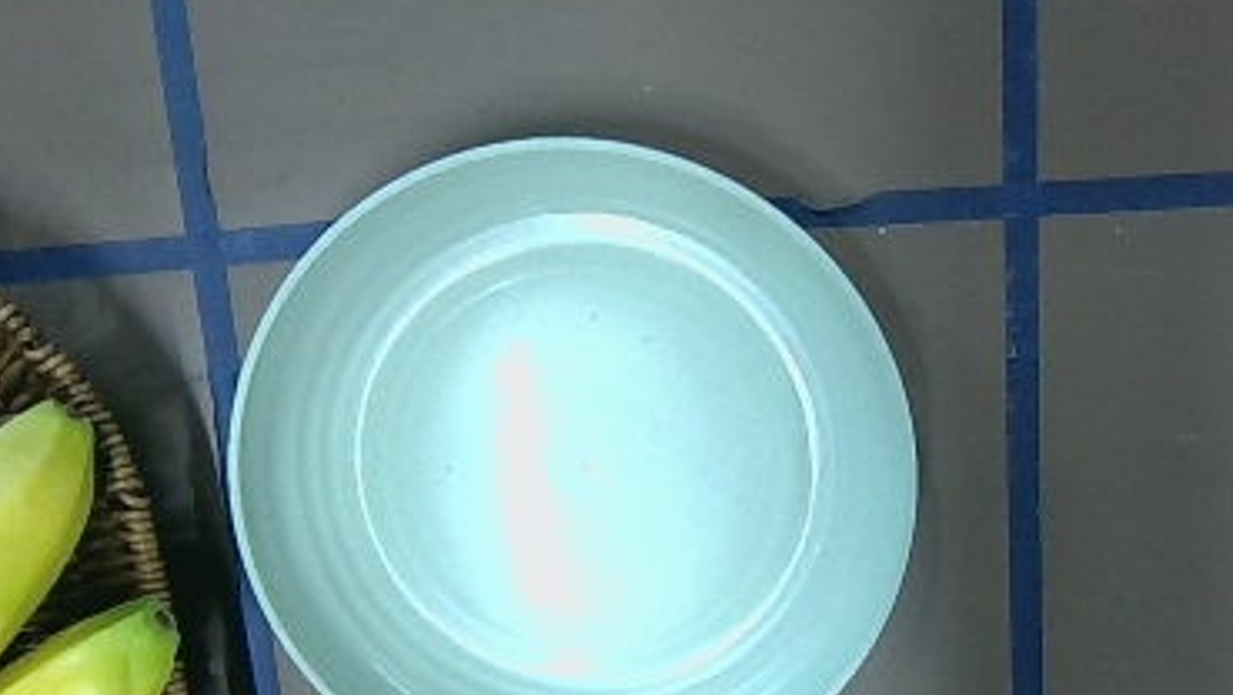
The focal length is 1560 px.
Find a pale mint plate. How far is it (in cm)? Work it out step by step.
Location: (573, 452)
Endpoints: (238, 387), (906, 554)
Apparent size = sqrt((906 - 238)**2 + (554 - 387)**2) = 689 px
True size ~ 20.1 cm
Distance from the camera = focal length * true size / apparent size = 1560 * 20.1 / 689 = 45.5 cm
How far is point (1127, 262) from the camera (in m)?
0.463
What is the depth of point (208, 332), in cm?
47.1
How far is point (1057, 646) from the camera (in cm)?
49.2
